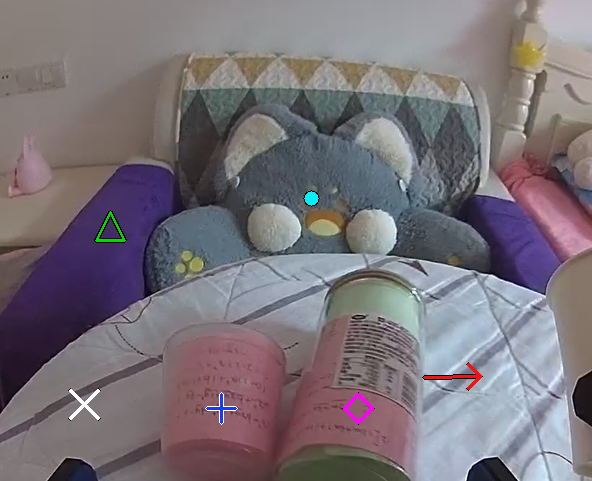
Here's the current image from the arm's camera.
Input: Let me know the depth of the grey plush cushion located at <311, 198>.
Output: 0.811 meters.
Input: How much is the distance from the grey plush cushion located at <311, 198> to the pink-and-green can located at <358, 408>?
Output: 0.648 meters.
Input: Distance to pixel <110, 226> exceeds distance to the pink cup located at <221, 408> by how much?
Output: 0.508 meters.
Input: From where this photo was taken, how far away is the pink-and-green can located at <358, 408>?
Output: 0.180 meters.
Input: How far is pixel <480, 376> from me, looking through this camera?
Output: 0.281 meters.
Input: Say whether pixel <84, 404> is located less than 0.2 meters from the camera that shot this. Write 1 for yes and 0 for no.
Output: 0
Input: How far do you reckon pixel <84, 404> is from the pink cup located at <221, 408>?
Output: 0.111 meters.
